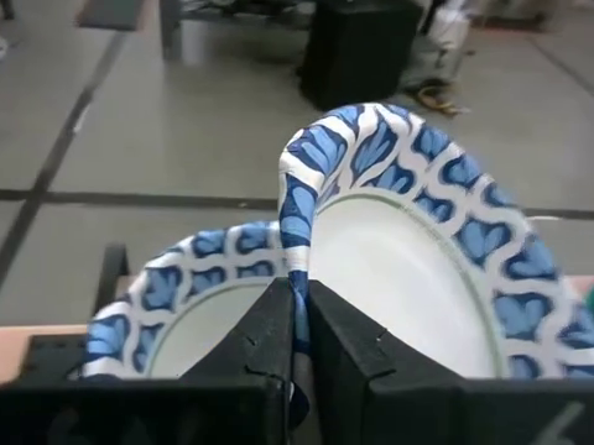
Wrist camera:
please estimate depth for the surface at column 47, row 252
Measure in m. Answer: 1.33
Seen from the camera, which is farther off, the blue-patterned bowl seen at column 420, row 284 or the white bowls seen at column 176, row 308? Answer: white bowls
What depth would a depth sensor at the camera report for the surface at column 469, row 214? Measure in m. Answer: 0.20
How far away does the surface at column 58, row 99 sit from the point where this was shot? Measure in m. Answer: 1.97
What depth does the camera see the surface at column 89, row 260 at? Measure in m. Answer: 1.34
